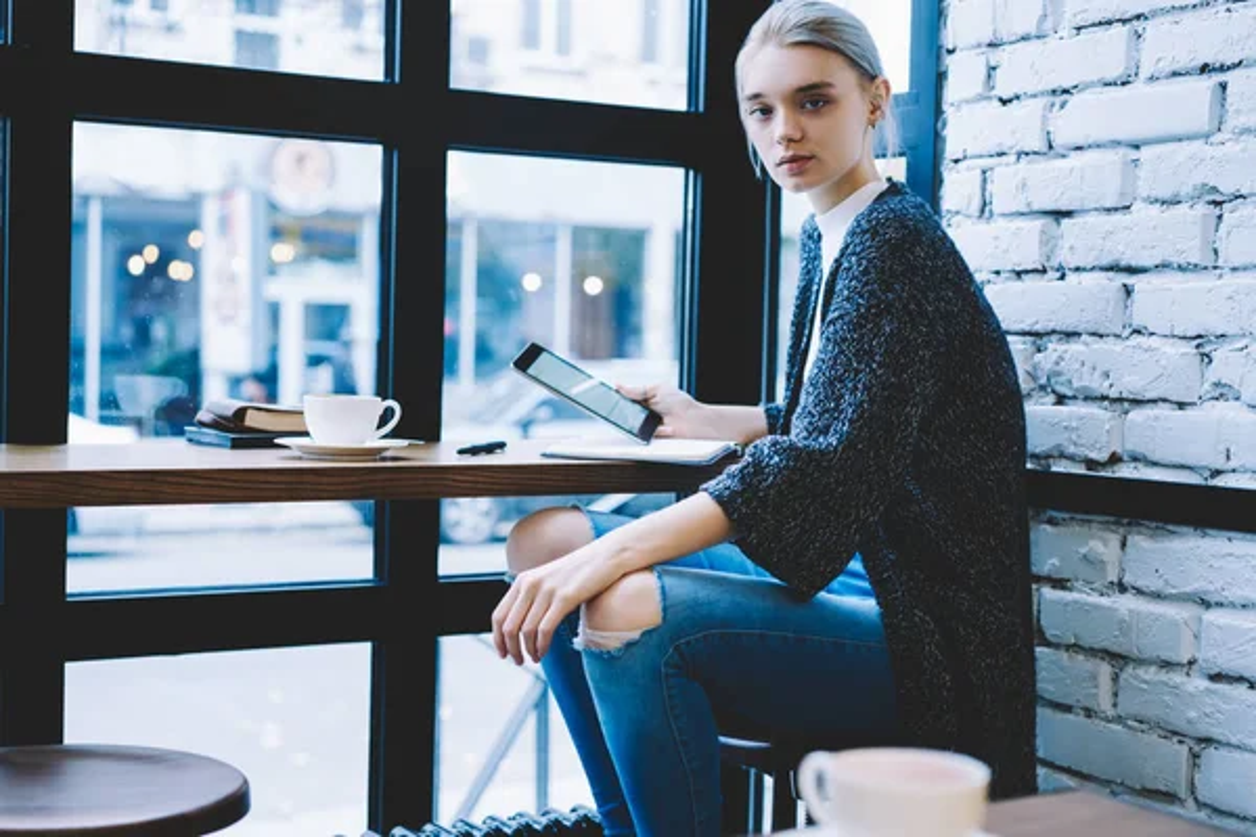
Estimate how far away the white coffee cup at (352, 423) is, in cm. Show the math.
Edges: (302, 414), (401, 417)
True span ≈ 11.2 cm
Span in the image = sqrt((401 - 302)^2 + (417 - 414)^2) = 99 px
Focal length ≈ 1500 px
Distance = focal length * true span / span in the image = 1500 * 11.2 / 99 = 169.7 cm
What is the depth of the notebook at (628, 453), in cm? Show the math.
Edges: (541, 452), (739, 452)
True span ≈ 24.3 cm
Span in the image = 739 - 541 = 198 px
Distance = focal length * true span / span in the image = 1500 * 24.3 / 198 = 184.1 cm
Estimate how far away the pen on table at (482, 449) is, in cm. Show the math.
Edges: (456, 452), (507, 445)
True span ≈ 6.3 cm
Span in the image = sqrt((507 - 456)^2 + (452 - 445)^2) = 51 px
Distance = focal length * true span / span in the image = 1500 * 6.3 / 51 = 185.3 cm
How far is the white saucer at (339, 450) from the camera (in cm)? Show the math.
Edges: (274, 440), (422, 443)
True span ≈ 16.7 cm
Span in the image = sqrt((422 - 274)^2 + (443 - 440)^2) = 148 px
Distance = focal length * true span / span in the image = 1500 * 16.7 / 148 = 169.3 cm
